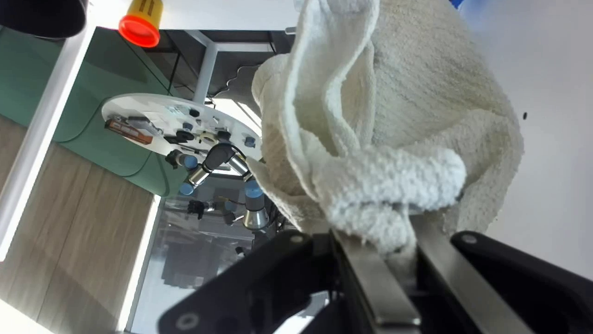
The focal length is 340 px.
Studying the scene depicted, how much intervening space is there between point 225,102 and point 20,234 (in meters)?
1.865

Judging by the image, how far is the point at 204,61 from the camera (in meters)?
2.482

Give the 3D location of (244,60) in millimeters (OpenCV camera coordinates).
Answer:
(-424, -863, 2690)

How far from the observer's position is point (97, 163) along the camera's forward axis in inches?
105.54

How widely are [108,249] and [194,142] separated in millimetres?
1615

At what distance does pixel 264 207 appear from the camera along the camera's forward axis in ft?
5.271

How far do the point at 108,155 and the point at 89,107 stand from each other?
0.483 meters

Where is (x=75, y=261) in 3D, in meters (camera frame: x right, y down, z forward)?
(-1.768, 0.736, 2.701)

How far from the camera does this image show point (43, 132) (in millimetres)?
418

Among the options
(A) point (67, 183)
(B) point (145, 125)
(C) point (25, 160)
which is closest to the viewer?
(C) point (25, 160)

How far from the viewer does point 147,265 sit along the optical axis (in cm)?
356.2

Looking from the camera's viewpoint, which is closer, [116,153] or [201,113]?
[201,113]

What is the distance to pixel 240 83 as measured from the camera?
294.5cm

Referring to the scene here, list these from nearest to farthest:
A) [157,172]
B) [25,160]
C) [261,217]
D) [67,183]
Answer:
[25,160] → [261,217] → [67,183] → [157,172]

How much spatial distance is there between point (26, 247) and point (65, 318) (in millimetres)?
755

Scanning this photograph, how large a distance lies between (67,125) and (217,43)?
46.04 inches

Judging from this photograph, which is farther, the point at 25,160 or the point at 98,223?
the point at 98,223

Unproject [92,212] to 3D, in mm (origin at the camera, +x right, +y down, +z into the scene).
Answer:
(-1708, 359, 2834)

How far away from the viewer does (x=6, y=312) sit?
2.199 meters

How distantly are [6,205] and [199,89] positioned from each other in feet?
6.980

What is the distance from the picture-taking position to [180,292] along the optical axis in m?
3.426

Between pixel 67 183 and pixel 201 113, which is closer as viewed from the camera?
pixel 201 113

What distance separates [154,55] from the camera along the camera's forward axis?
2.586m
